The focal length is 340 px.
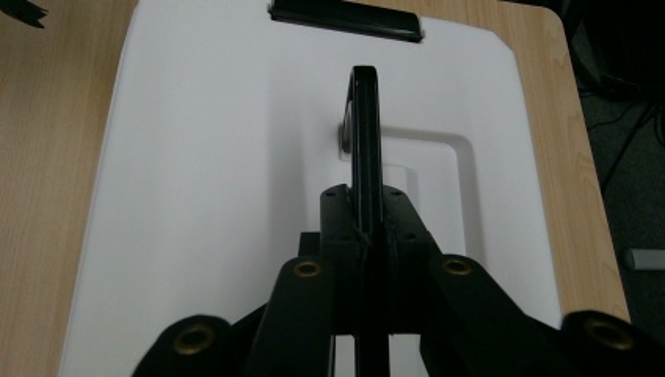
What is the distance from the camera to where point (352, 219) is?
0.090 meters

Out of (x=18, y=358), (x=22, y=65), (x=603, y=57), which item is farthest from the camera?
(x=603, y=57)

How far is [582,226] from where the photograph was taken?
0.356m

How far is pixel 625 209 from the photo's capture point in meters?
1.150

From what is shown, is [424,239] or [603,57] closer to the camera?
[424,239]

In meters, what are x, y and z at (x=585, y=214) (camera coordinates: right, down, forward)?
(0.271, 0.028, 0.361)

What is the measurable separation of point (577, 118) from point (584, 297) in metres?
0.201

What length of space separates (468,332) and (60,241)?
1.032ft

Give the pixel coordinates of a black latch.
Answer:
(344, 19)

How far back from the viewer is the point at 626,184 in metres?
1.178

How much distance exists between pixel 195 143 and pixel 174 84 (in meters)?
0.036

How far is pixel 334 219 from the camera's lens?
3.51 inches

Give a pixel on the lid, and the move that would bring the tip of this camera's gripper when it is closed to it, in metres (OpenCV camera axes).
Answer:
[212, 157], offset (-0.070, -0.022, 0.063)

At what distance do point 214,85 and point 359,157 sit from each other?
126mm

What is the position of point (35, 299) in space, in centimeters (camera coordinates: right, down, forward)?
(-22.0, 8.2, 25.1)

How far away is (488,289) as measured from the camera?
0.063m

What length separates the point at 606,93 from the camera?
123.7 cm

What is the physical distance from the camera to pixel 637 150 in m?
1.227
